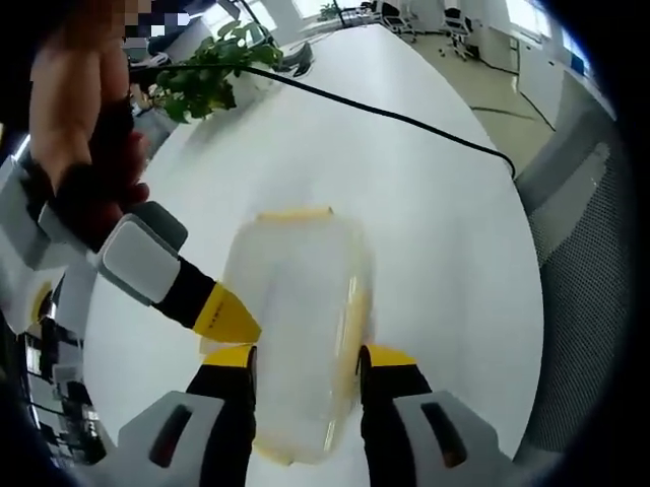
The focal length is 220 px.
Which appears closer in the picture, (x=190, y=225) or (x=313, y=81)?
(x=190, y=225)

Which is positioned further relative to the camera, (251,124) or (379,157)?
(251,124)

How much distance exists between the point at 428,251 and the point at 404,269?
3.0 centimetres

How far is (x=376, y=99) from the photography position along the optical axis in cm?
32.8

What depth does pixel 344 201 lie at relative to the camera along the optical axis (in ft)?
0.819

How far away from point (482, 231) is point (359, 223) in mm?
135

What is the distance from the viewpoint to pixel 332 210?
248 mm

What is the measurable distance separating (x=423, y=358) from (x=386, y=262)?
0.317 ft

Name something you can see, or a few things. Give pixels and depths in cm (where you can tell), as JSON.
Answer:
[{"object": "yellow latch", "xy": [295, 214]}, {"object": "container", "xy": [300, 325]}, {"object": "white table", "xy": [427, 223], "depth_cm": 19.8}, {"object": "plant", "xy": [208, 71]}, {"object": "black cable", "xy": [406, 120]}]

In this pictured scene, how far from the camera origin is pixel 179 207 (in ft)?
1.382

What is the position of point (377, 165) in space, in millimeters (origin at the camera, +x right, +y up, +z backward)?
(75, 103, -256)

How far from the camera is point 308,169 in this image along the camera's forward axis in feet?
0.983

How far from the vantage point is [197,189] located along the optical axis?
0.417 m

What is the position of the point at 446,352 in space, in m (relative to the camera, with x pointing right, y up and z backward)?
(0.107, -0.089, -0.141)

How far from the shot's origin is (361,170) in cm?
26.2

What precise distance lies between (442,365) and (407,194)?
0.586ft

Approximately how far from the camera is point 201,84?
36.9 cm

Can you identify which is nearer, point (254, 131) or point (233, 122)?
point (254, 131)
